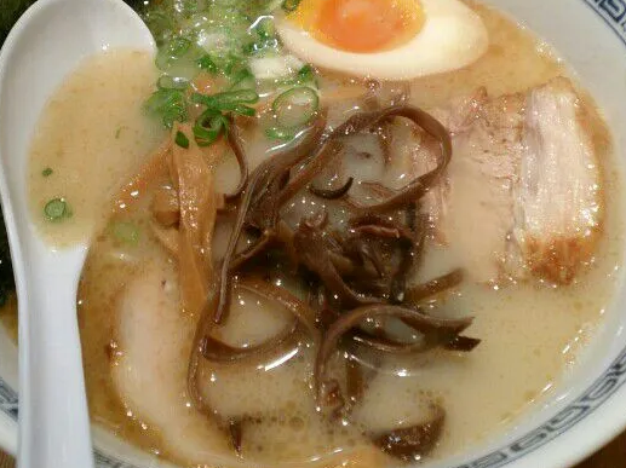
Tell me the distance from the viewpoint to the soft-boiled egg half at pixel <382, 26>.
Roughly 12.5 in.

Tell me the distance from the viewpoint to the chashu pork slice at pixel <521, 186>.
Roughly 10.7 in.

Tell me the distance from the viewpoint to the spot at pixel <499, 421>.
Roughly 9.4 in.

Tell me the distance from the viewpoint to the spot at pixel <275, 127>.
Roughly 11.7 in.

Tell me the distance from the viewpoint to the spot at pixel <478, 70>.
Roughly 12.1 in.

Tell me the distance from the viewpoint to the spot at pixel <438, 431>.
Roughly 9.4 in.

